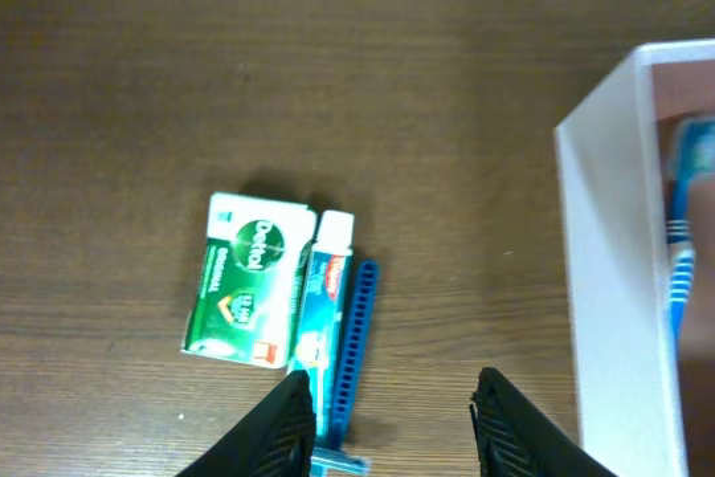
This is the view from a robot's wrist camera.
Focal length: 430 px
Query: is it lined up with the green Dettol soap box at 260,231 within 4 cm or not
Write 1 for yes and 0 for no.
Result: 0
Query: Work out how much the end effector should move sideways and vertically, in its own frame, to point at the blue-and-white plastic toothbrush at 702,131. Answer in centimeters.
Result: Right by 17.1 cm, up by 2.1 cm
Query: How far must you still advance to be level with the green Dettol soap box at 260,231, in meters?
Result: 0.135 m
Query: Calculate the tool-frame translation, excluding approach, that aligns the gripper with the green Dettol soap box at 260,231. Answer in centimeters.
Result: Left by 7.2 cm, down by 2.4 cm
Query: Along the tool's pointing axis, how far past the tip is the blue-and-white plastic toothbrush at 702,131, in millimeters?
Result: 171 mm
